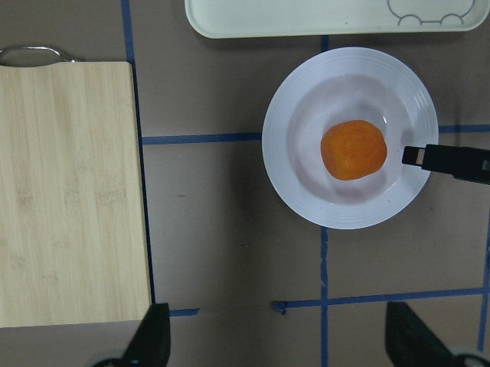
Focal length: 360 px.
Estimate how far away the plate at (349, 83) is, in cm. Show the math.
True span: about 22.1 cm
Edges: (326, 226), (371, 49)
Apparent span = sqrt((371 - 326)^2 + (226 - 49)^2) = 183 px
Depth = focal length * true span / apparent span = 360 * 22.1 / 183 = 43.5 cm
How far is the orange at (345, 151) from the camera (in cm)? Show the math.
True span: about 7.2 cm
Edges: (322, 159), (383, 139)
Apparent span = sqrt((383 - 322)^2 + (159 - 139)^2) = 64 px
Depth = focal length * true span / apparent span = 360 * 7.2 / 64 = 40.5 cm
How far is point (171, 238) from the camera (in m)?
0.473
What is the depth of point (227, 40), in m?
0.435
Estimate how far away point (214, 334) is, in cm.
50.1
